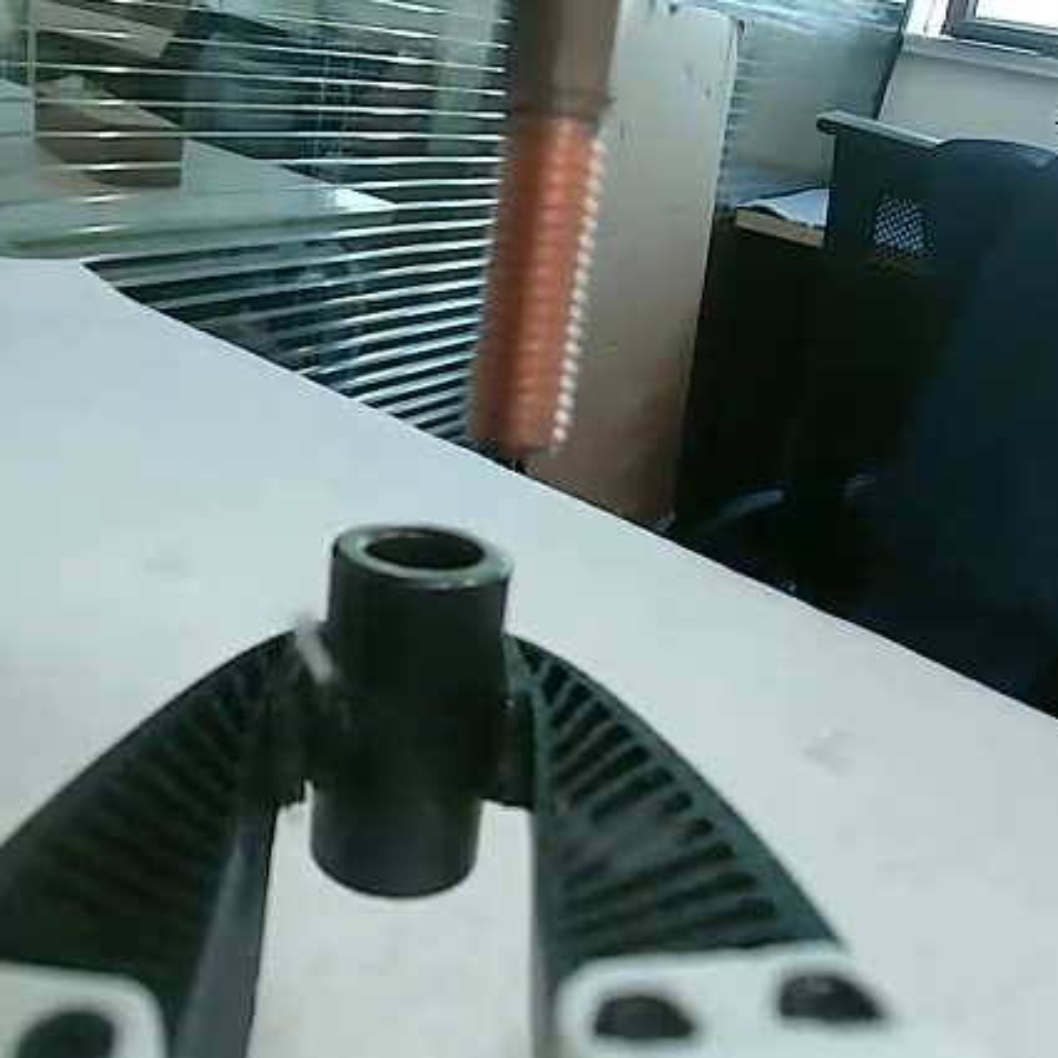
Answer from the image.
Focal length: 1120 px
Question: narrower than 0.05 m, the sleeve?
Answer: Yes.

Question: So how long's the sleeve in metres? Roughly is fine.
Answer: 0.04 m.

Question: The sleeve is how far from the camera in metres? Roughly is fine.
Answer: 0.13 m.

